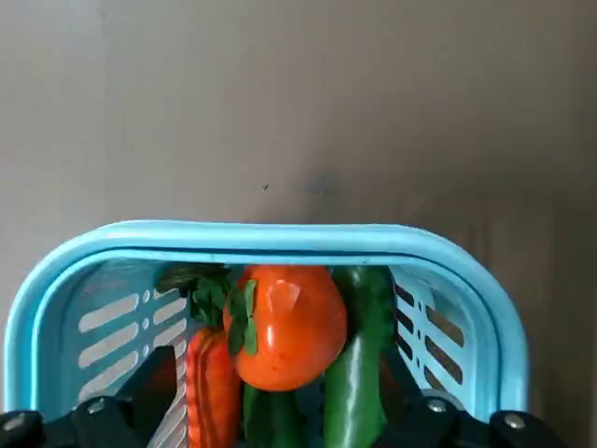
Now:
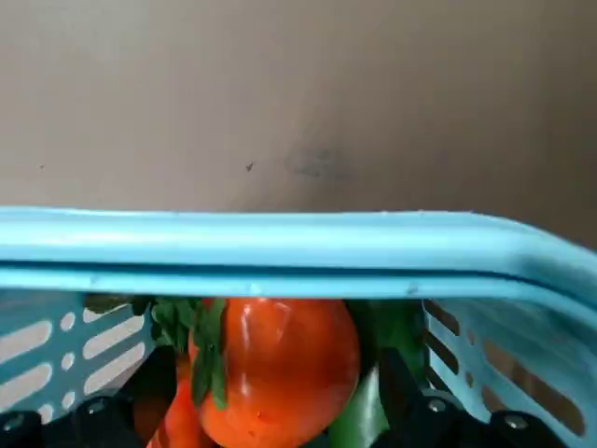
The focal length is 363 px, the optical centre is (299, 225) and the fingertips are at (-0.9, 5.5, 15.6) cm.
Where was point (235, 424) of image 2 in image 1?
[262, 363]
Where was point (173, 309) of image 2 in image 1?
[209, 294]
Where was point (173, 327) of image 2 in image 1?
[209, 306]
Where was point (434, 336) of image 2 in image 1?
[401, 311]
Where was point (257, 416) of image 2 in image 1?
[279, 356]
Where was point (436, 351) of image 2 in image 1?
[401, 321]
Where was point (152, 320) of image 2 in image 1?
[192, 302]
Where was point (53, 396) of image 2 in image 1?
[138, 345]
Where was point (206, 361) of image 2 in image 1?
[239, 324]
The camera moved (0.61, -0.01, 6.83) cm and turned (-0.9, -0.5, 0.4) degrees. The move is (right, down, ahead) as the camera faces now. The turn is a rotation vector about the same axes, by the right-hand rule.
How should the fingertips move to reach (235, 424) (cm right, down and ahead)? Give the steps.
In image 1: (262, 363)
Lens distortion: small
With the camera's turn undone = (262, 363) rotated by (0.9, 0.5, -0.4) degrees = (266, 357)
Shift in y = 357 − 424 = -67 px
Pixels from centre = 357 − 225 = 132 px
Depth = (focal length × move down − pixels from centre × move ahead) ÷ shift = (363 × (-0.01) − 132 × 6.83) ÷ (-67) = (-3.63 − 901.56) ÷ (-67) = -905.19 ÷ (-67) = 13.5 cm
Right of the camera = (x − centre x) × depth ÷ focal length = (235 − 299) × 13.5 ÷ 363 = -2.4 cm
Down from the camera = (y − centre y) × depth ÷ focal length = (424 − 225) × 13.5 ÷ 363 = 7.4 cm
From the fingertips = (right, down, depth) − fingertips = (-2.4, 7.4, 13.5) − (-0.9, 5.5, 15.6) = (-1.5, 1.9, -2.1) cm
Is that point where the fingertips would close? maybe
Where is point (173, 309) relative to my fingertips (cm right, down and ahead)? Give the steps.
In image 1: (209, 294)
Lens distortion: small
With the camera's turn undone = (209, 294) rotated by (0.9, 0.5, -0.4) degrees = (213, 289)
Shift in x = 213 − 173 = 40 px
Pixels from centre = 213 − 299 = -86 px
Depth = (focal length × move right − pixels from centre × move ahead) ÷ shift = (363 × 0.61 − (-86) × 6.83) ÷ 40 = (221.43 − (-587.38)) ÷ 40 = 808.81 ÷ 40 = 20.2 cm
Right of the camera = (x − centre x) × depth ÷ focal length = (173 − 299) × 20.2 ÷ 363 = -7.0 cm
Down from the camera = (y − centre y) × depth ÷ focal length = (309 − 225) × 20.2 ÷ 363 = 4.7 cm
From the fingertips = (right, down, depth) − fingertips = (-7.0, 4.7, 20.2) − (-0.9, 5.5, 15.6) = (-6.1, -0.8, 4.6) cm
Is that point where the fingertips would close? no
